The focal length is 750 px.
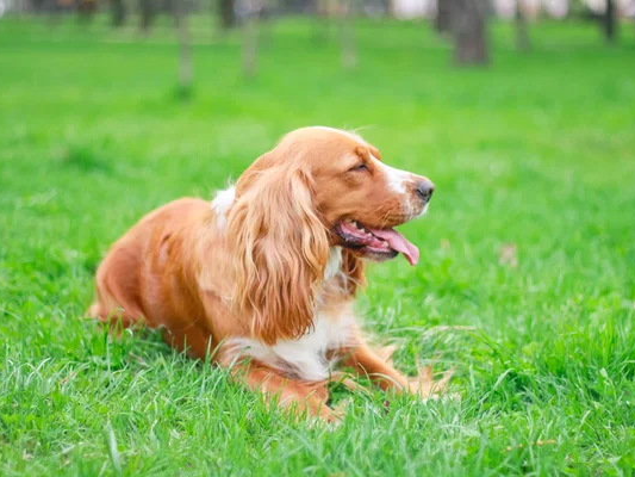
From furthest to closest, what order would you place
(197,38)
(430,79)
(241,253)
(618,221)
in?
(197,38), (430,79), (618,221), (241,253)

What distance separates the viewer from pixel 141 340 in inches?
139

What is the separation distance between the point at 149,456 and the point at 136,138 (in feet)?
22.2

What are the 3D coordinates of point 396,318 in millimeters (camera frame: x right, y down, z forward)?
(411, 421, 3905)

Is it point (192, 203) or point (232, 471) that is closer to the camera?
point (232, 471)

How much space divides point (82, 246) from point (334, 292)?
6.82 feet

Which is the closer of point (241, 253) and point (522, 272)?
point (241, 253)

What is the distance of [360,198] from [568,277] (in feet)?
6.09

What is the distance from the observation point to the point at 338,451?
7.92ft

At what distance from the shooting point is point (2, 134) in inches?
334

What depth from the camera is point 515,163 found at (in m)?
7.67

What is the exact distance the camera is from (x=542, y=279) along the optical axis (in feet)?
14.6

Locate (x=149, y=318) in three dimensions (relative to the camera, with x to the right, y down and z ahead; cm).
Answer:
(-84, 40, 371)

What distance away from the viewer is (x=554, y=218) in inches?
228

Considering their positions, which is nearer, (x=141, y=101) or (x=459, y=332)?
(x=459, y=332)

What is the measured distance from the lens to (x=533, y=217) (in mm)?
5903

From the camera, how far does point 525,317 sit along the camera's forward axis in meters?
3.80

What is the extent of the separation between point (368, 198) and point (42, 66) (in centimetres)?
1836

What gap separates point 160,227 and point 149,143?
4885 millimetres

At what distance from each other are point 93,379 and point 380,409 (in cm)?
118

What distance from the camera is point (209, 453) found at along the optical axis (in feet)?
8.01

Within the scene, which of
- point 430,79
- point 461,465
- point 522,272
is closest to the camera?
point 461,465

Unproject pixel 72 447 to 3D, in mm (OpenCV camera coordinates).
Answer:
(-811, 691, 2461)
